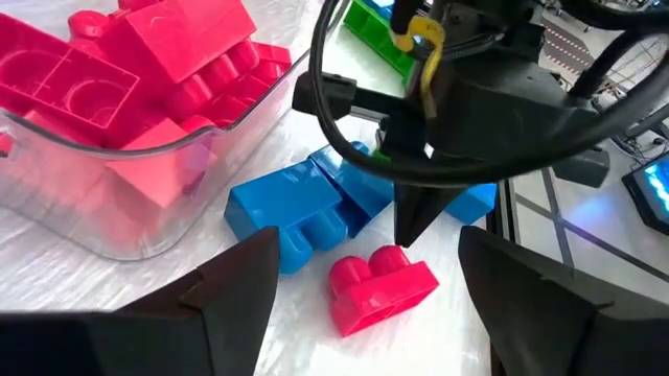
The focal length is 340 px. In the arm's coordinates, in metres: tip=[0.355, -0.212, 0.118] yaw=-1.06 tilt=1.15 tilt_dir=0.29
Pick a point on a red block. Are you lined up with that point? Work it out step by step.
Red block: pixel (382, 284)
Going straight down, the gripper lands at: (261, 347)
Offset right in the picture ≈ 0.061 m
Offset up in the picture ≈ 0.035 m
Picture right, in the arm's axes = (cos(yaw), sin(yaw)) = (cos(-1.06), sin(-1.06)) = (0.489, -0.872)
Picture up, in the arm's axes = (-sin(yaw), cos(yaw)) = (0.872, 0.489)
Move = offset right × picture right + offset up × picture up = 0.061 × (0.489, -0.872) + 0.035 × (0.872, 0.489) = (0.060, -0.036) m
Target = tip + move = (0.355, -0.212) + (0.060, -0.036) = (0.415, -0.248) m
Distance to move = √(0.060² + (-0.036)²) = 0.070 m
Lined up (within 0.02 m)? 0.070 ≥ 0.02, so no
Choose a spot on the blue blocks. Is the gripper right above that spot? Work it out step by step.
Blue blocks: pixel (303, 213)
Going straight down, the gripper lands at: (261, 347)
Offset right in the picture ≈ 0.008 m
Offset up in the picture ≈ 0.075 m
Picture right, in the arm's axes = (cos(yaw), sin(yaw)) = (cos(-1.06), sin(-1.06)) = (0.489, -0.872)
Picture up, in the arm's axes = (-sin(yaw), cos(yaw)) = (0.872, 0.489)
Move = offset right × picture right + offset up × picture up = 0.008 × (0.489, -0.872) + 0.075 × (0.872, 0.489) = (0.069, 0.030) m
Target = tip + move = (0.355, -0.212) + (0.069, 0.030) = (0.424, -0.182) m
Distance to move = √(0.069² + 0.030²) = 0.075 m
Lined up (within 0.02 m)? 0.075 ≥ 0.02, so no
